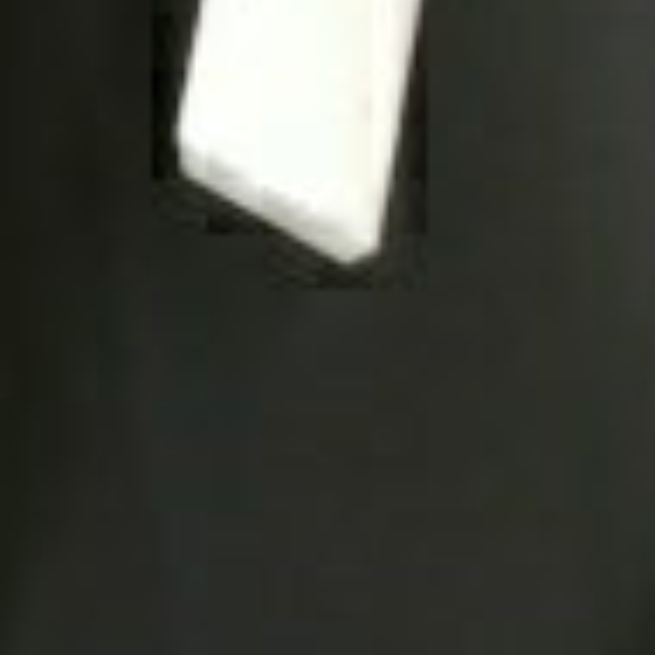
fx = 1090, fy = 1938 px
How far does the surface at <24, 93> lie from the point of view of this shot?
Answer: about 7.2 inches
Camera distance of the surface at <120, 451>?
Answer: about 7.3 inches
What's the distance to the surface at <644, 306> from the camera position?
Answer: about 7.7 inches
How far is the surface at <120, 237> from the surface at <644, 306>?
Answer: about 3.5 inches
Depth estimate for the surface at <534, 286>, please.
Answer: about 7.6 inches
